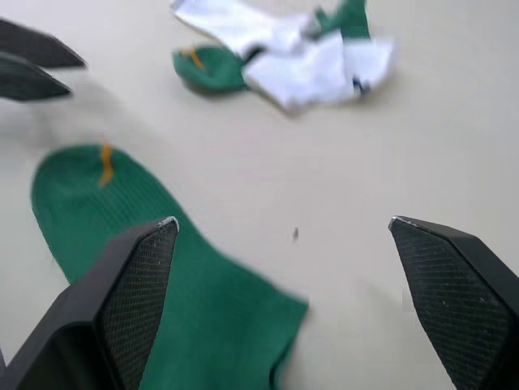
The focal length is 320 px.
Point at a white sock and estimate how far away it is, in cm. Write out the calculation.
Location: (334, 71)
Edges: (259, 90), (393, 50)
Span in pixels = √((393 − 259)² + (90 − 50)²) = 140 px
True span ≈ 12.5 cm
Depth = focal length × true span ÷ span in pixels = 320 × 12.5 ÷ 140 = 28.6 cm
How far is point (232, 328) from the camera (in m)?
0.16
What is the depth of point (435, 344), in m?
0.08
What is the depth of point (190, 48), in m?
0.34
